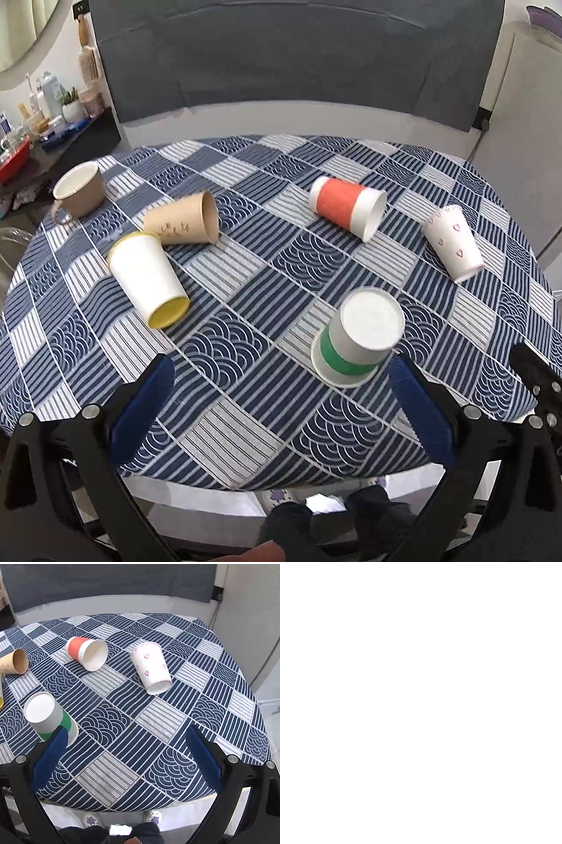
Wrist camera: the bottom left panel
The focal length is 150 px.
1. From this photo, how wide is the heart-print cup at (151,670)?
6.0 centimetres.
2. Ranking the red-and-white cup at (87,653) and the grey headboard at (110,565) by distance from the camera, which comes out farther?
The grey headboard.
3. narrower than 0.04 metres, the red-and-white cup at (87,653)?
No.
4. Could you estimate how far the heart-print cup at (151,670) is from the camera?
28.3 centimetres.
